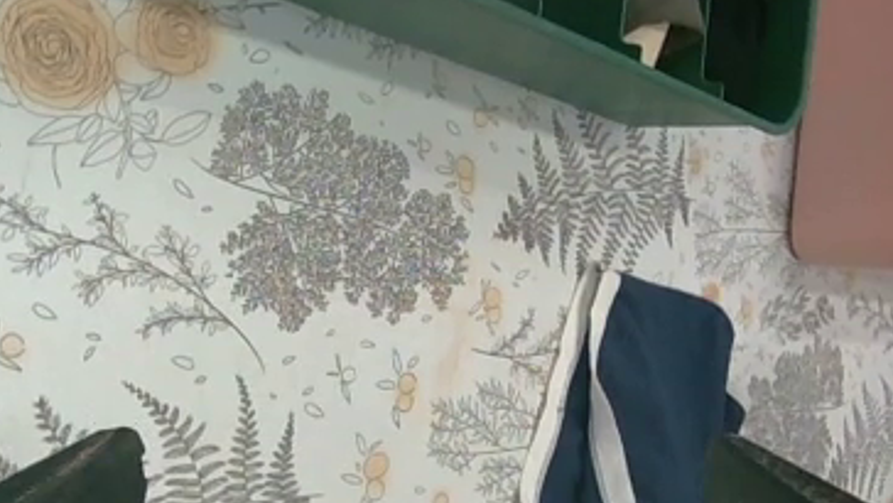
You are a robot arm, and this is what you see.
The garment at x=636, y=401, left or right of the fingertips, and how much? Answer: 10.4 cm to the right, roughly.
